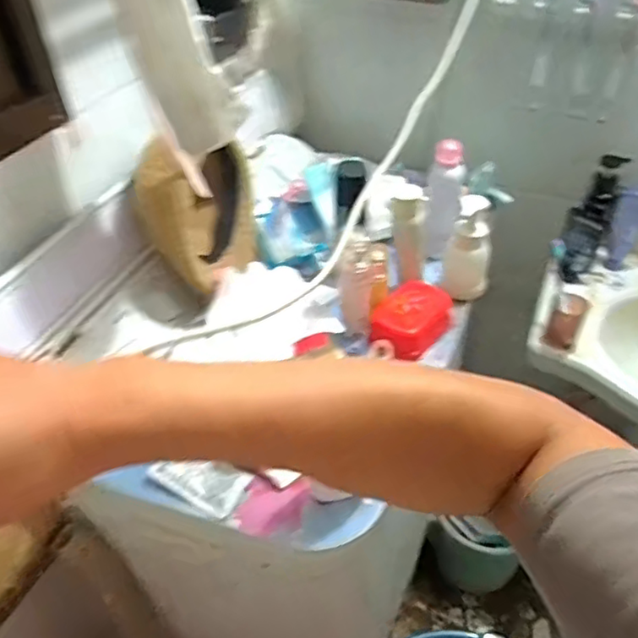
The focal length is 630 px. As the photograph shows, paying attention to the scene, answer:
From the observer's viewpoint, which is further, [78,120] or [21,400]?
[78,120]

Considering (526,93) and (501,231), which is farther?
(501,231)

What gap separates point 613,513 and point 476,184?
82.6cm

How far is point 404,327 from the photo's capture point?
874mm

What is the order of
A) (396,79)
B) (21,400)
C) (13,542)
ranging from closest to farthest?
(21,400), (13,542), (396,79)

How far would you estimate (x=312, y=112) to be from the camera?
1.309m

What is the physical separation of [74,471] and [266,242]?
811 millimetres

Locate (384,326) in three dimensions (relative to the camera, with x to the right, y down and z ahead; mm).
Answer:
(91, 11, 871)

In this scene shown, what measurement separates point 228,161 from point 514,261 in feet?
2.152

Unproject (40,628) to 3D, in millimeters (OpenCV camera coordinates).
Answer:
(-545, 609, 1258)

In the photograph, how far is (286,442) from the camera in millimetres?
287

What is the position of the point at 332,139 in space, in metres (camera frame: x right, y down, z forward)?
(0.031, -0.368, 1.319)

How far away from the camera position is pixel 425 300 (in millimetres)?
906

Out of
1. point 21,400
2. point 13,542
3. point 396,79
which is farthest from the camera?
point 396,79

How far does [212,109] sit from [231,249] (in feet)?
1.082

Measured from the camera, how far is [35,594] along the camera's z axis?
127.0 cm

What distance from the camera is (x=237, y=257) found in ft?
3.386

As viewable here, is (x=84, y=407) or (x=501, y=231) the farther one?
(x=501, y=231)

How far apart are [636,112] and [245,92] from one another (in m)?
0.695

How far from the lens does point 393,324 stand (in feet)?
2.862

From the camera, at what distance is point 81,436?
24.8 centimetres

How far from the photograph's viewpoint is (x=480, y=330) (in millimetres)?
1467

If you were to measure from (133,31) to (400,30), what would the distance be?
524 mm
